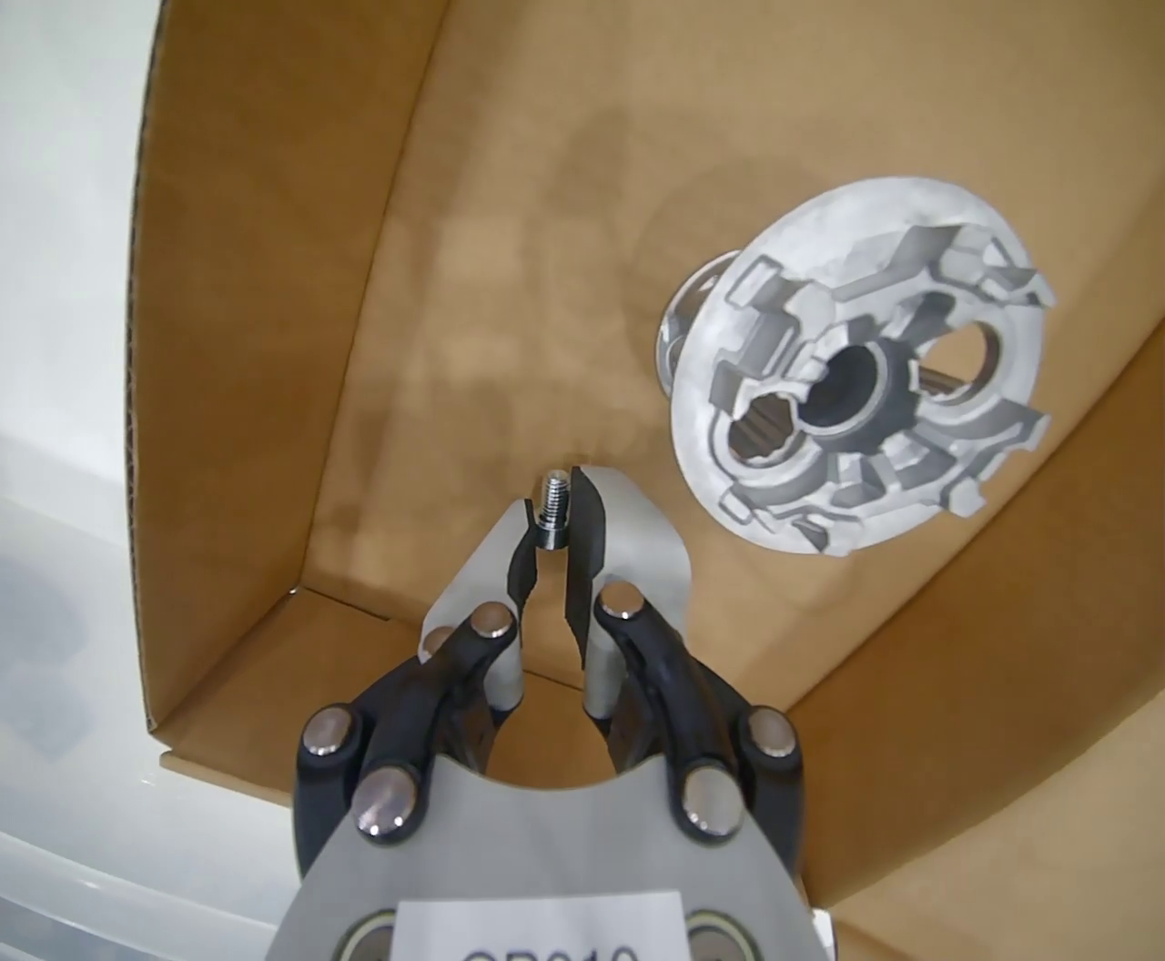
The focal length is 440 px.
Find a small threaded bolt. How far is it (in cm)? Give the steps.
Pixel: (551, 520)
Edges: (548, 549), (554, 470)
Apparent size = sqrt((554 - 548)^2 + (549 - 470)^2) = 79 px
Real size ≈ 2.3 cm
Distance = focal length * real size / apparent size = 440 * 2.3 / 79 = 12.8 cm
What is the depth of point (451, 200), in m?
0.101
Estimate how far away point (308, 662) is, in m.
0.133
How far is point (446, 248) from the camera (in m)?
0.106
